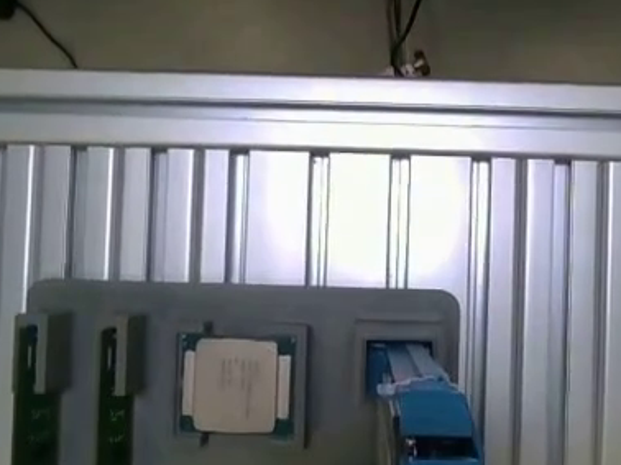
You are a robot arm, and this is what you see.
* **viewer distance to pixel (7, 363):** 33 cm
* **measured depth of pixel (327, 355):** 30 cm
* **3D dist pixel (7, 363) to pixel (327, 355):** 16 cm
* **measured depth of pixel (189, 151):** 33 cm
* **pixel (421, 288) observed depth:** 30 cm
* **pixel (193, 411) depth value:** 30 cm
